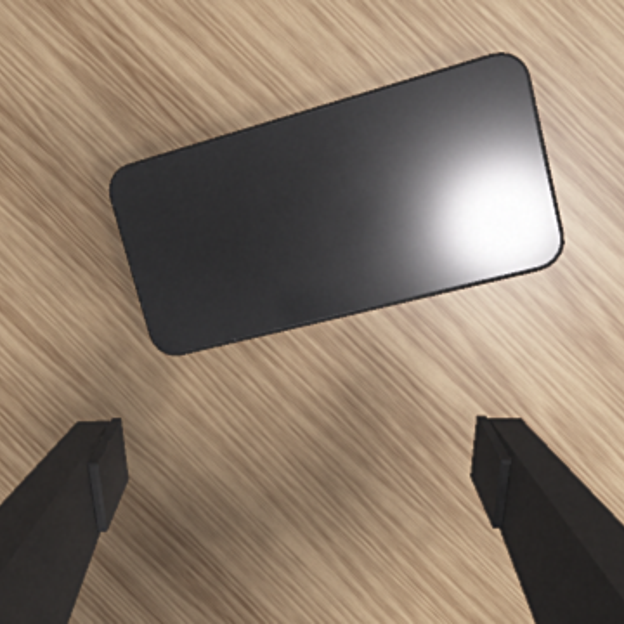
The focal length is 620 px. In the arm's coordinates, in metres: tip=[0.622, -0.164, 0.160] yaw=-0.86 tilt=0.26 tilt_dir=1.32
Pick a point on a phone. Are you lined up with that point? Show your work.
Phone: pixel (342, 208)
Spot straight below the gripper: (342, 342)
Gap right in the image ≈ 0.001 m
Gap up in the image ≈ 0.049 m
Image right, in the arm's axes = (cos(yaw), sin(yaw)) = (cos(-0.86), sin(-0.86)) = (0.652, -0.758)
Image up, in the arm's axes = (-sin(yaw), cos(yaw)) = (0.758, 0.652)
Move = gap right × image right + gap up × image up = 0.001 × (0.652, -0.758) + 0.049 × (0.758, 0.652) = (0.038, 0.031) m
Goal = tip + move = (0.622, -0.164) + (0.038, 0.031) = (0.660, -0.133) m
Length of the move = √(0.038² + 0.031²) = 0.049 m
Lined up (within 0.02 m)? 0.049 ≥ 0.02, so no
